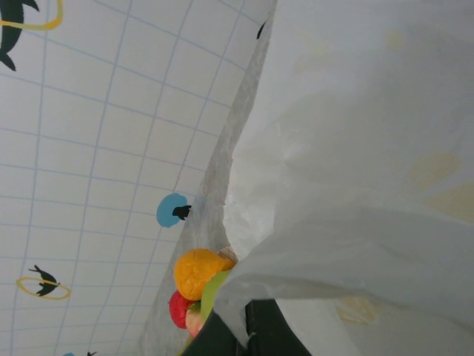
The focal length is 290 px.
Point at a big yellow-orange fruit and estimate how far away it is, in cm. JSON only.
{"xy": [195, 268], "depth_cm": 37.4}
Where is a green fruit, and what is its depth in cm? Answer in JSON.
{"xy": [206, 296], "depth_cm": 30.9}
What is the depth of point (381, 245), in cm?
20.0
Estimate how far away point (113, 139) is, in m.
0.49
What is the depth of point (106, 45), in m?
0.42
